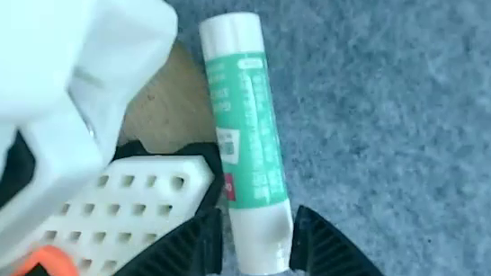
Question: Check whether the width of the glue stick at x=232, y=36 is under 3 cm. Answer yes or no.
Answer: Yes

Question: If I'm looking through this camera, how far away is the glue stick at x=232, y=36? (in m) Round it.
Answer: 0.13 m

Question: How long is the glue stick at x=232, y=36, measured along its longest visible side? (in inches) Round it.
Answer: 3 in

